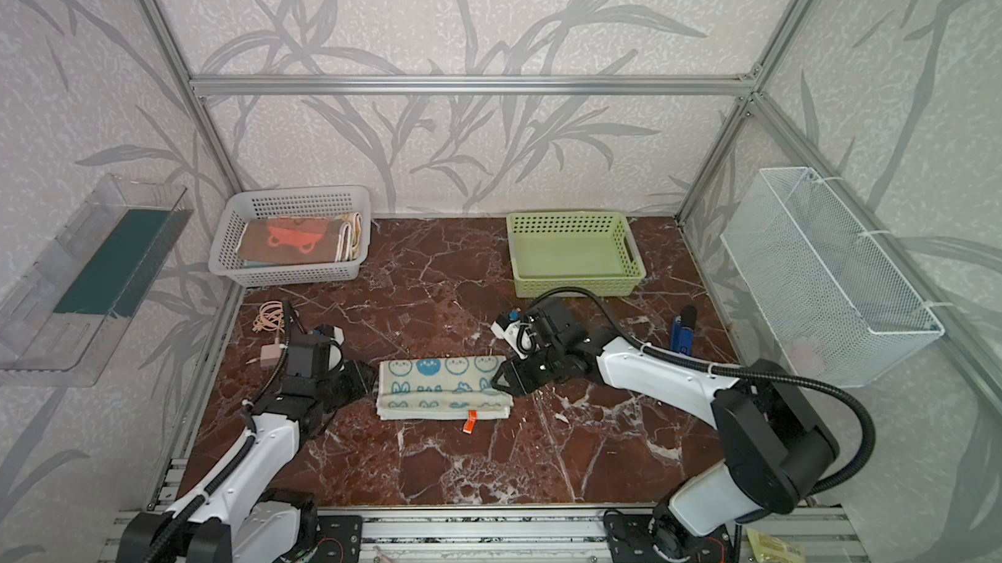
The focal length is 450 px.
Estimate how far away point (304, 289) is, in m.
1.09
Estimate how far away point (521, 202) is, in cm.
126.7
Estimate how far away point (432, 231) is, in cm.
123.3
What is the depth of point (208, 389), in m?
0.95
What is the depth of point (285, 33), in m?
0.91
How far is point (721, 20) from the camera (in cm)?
89.1
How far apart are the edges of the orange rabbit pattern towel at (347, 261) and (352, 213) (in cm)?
12.3
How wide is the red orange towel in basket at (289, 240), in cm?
12.7
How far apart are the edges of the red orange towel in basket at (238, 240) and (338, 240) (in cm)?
24.6
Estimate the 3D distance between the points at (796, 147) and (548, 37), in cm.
51.5
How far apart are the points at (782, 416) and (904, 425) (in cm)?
38.4
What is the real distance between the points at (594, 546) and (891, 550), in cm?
44.9
